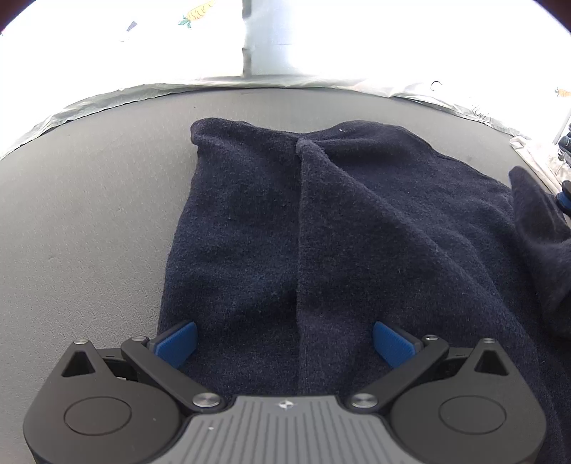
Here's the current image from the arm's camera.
In this picture, how far from the camera is point (158, 137)? I need it in centimetres. 27.8 cm
Let me know the depth of point (459, 137). I need it in centimetres. 33.9 cm
What depth does the camera see point (166, 112) at? I need it in centimetres. 32.0 cm
Range to point (166, 143)? I need it in centimetres. 27.0 cm
